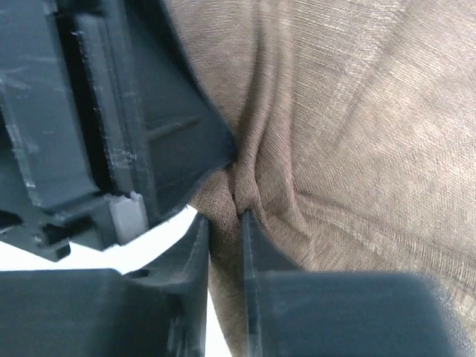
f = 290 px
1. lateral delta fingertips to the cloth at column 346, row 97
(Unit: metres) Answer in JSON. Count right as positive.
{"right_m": 0.054}
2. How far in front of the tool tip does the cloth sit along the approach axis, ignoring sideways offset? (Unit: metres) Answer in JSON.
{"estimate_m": 0.032}
